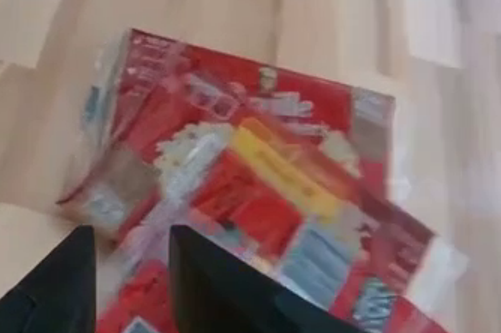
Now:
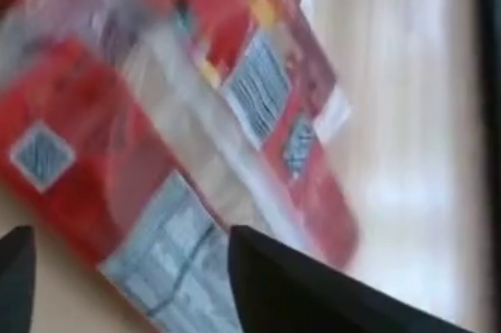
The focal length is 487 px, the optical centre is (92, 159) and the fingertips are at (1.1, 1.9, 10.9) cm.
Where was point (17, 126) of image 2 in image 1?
[124, 320]
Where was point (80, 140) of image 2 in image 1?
[161, 324]
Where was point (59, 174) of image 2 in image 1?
out of view
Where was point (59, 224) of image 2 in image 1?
out of view
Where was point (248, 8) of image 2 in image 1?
[293, 208]
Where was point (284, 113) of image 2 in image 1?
[347, 281]
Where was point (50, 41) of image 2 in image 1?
[137, 266]
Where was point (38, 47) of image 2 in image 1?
[132, 270]
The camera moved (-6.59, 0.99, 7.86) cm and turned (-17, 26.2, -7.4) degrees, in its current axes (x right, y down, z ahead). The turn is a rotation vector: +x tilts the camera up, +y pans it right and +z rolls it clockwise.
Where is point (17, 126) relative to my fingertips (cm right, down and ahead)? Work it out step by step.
Match in image 1: (124, 320)
Lens distortion: small
Corrected for the turn = (124, 320) rotated by (17, -26.2, 7.4) degrees = (-119, 163)
Parallax in x = -119 - 17 = -136 px
Pixels from centre = -119 - 92 = -211 px
Depth = (focal length * move right - pixels from centre * move ahead) / parallax = (487 * (-6.59) - (-211) * 7.86) / (-136) = (-3209.33 - (-1658.46)) / (-136) = -1550.87 / (-136) = 11.4 cm
Right of the camera = (x - centre x) * depth / focal length = (17 - 92) * 11.4 / 487 = -1.8 cm
Down from the camera = (y - centre y) * depth / focal length = (126 - 159) * 11.4 / 487 = -0.8 cm
From the fingertips = (right, down, depth) - fingertips = (-1.8, -0.8, 11.4) - (1.1, 1.9, 10.9) = (-2.9, -2.7, 0.5) cm
Is that point where the fingertips would close? no
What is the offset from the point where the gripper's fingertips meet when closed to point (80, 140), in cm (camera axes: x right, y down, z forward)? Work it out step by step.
Match in image 1: (161, 324)
Lens distortion: small
Corrected for the turn = (161, 324) rotated by (17, -26.2, 7.4) degrees = (-79, 168)
Parallax in x = -79 - 80 = -159 px
Pixels from centre = -79 - 92 = -171 px
Depth = (focal length * move right - pixels from centre * move ahead) / parallax = (487 * (-6.59) - (-171) * 7.86) / (-159) = (-3209.33 - (-1344.06)) / (-159) = -1865.27 / (-159) = 11.7 cm
Right of the camera = (x - centre x) * depth / focal length = (80 - 92) * 11.7 / 487 = -0.3 cm
Down from the camera = (y - centre y) * depth / focal length = (140 - 159) * 11.7 / 487 = -0.5 cm
From the fingertips = (right, down, depth) - fingertips = (-0.3, -0.5, 11.7) - (1.1, 1.9, 10.9) = (-1.4, -2.4, 0.8) cm
Is that point where the fingertips would close? no
